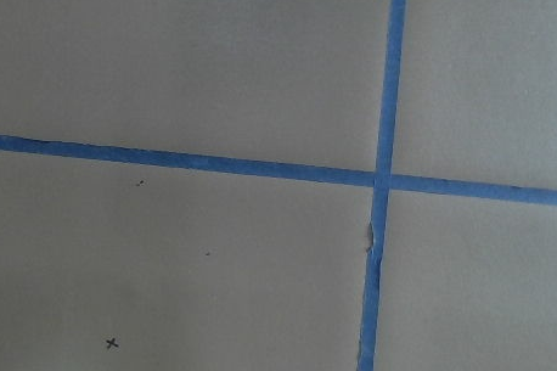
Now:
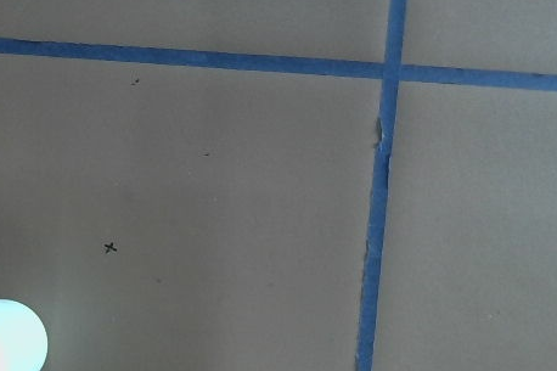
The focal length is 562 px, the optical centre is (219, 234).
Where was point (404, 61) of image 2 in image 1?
[393, 171]
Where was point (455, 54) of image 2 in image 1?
[441, 166]
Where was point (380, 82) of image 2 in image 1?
[371, 189]
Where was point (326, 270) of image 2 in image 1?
[321, 368]
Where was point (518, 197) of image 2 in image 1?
[500, 301]
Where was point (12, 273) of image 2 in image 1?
[13, 367]
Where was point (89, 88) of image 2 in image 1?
[95, 187]
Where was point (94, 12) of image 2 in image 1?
[101, 116]
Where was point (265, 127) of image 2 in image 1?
[264, 229]
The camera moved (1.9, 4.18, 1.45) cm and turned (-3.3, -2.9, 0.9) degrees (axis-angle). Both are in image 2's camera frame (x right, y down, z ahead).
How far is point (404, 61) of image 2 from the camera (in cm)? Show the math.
In image 1: (393, 171)
Lens distortion: small
Corrected for the turn = (393, 171) rotated by (3.3, 2.9, -0.9) degrees = (425, 134)
Shift in y = 134 - 61 = 73 px
Pixels from centre = 134 - 234 = -100 px
Depth = (focal length * move down - pixels from centre * move ahead) / shift = (562 * 4.18 - (-100) * 1.45) / 73 = (2349.16 - (-145)) / 73 = 2494.16 / 73 = 34.2 cm
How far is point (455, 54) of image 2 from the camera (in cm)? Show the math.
In image 1: (441, 166)
Lens distortion: small
Corrected for the turn = (441, 166) rotated by (3.3, 2.9, -0.9) degrees = (475, 127)
Shift in y = 127 - 54 = 73 px
Pixels from centre = 127 - 234 = -107 px
Depth = (focal length * move down - pixels from centre * move ahead) / shift = (562 * 4.18 - (-107) * 1.45) / 73 = (2349.16 - (-155.15)) / 73 = 2504.31 / 73 = 34.3 cm
